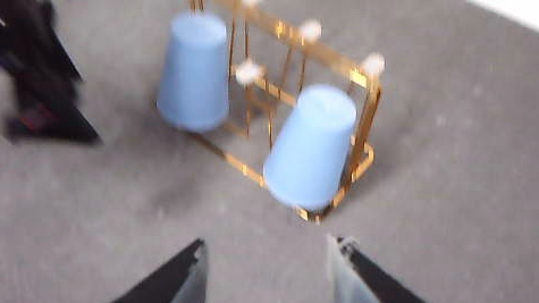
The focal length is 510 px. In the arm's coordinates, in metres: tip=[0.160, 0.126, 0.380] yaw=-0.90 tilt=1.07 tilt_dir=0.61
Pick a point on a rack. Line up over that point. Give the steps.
Rack: pixel (365, 109)
Spot straight below the gripper: below the image
Offset right in the image ≈ 0.114 m
Offset up in the image ≈ 0.291 m
Image right, in the arm's axes = (cos(yaw), sin(yaw)) = (cos(-0.90), sin(-0.90)) = (0.622, -0.783)
Image up, in the arm's axes = (-sin(yaw), cos(yaw)) = (0.783, 0.622)
Move = offset right × image right + offset up × image up = 0.114 × (0.622, -0.783) + 0.291 × (0.783, 0.622) = (0.299, 0.092) m
Goal = tip + move = (0.160, 0.126) + (0.299, 0.092) = (0.459, 0.218) m
Distance to move = √(0.299² + 0.092²) = 0.313 m
Lined up already (within 0.02 m)? 0.313 ≥ 0.02, so no
